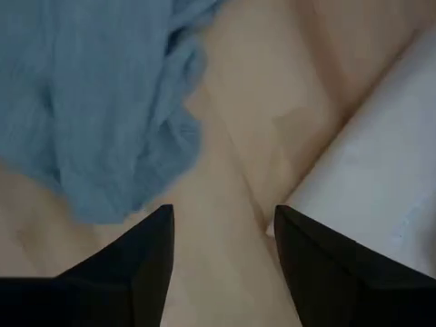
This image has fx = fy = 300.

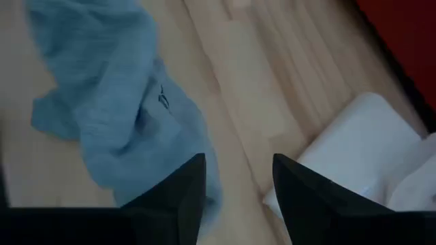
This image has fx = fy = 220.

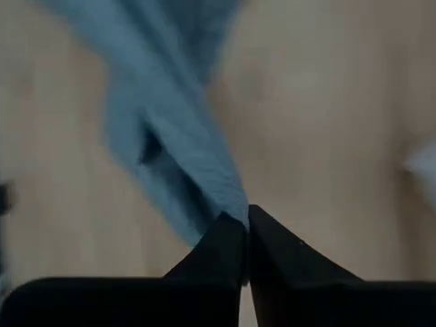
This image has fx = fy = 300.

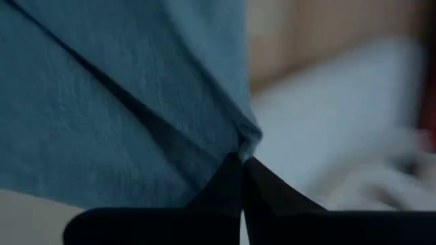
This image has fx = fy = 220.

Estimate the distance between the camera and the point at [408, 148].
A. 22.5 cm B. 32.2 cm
B
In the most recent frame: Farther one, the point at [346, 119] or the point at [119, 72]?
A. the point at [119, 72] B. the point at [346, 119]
B
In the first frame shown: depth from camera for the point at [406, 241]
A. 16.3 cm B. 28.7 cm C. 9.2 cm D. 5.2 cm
B
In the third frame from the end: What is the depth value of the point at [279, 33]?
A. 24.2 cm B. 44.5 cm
B
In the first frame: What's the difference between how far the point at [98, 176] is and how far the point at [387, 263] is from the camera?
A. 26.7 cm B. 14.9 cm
B
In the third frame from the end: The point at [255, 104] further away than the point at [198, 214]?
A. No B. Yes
B
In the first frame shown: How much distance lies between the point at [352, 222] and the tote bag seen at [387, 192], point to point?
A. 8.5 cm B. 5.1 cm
B
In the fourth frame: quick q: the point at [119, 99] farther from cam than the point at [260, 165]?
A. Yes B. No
A
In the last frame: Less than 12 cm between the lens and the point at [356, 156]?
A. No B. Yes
A
